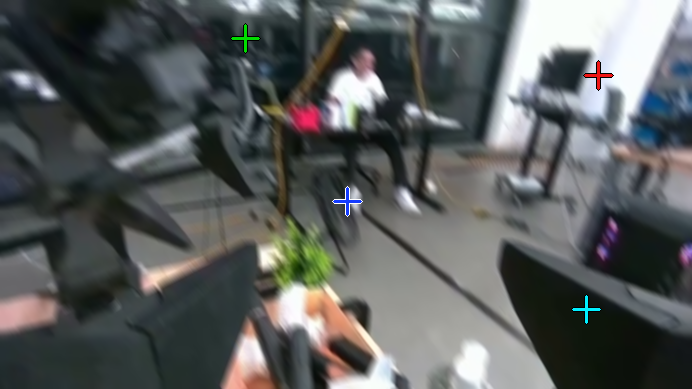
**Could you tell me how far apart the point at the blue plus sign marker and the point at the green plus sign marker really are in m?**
The distance is about 2.25 m.

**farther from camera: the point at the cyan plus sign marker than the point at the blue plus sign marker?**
Nope.

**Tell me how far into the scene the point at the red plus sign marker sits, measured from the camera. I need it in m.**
Somewhere near 3.73 m.

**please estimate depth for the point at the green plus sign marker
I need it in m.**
Approximately 3.58 m.

